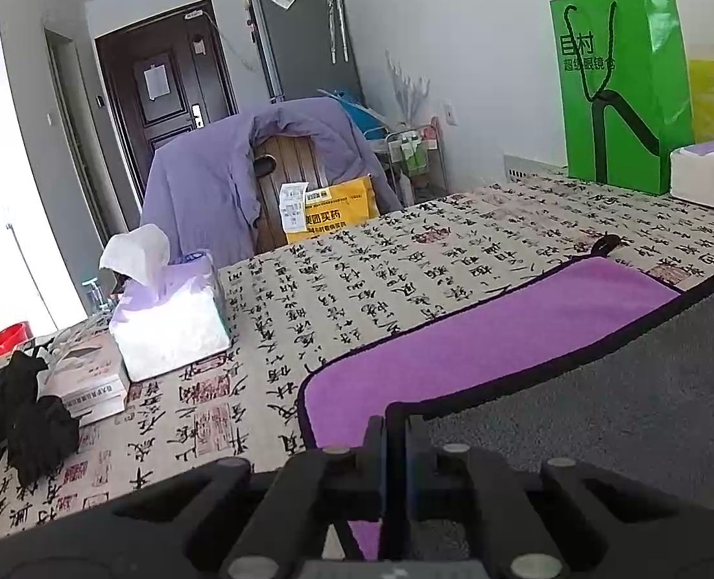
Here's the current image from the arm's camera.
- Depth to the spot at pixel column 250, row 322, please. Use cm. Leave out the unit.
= 46.8
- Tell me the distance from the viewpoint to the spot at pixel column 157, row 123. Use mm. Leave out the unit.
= 4242
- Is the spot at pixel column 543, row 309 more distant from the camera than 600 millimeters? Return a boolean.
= False
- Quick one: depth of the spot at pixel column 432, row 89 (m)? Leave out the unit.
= 2.001
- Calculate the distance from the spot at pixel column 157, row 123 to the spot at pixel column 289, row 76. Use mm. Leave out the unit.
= 2039
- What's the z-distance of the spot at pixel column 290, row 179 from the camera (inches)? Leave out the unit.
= 41.6
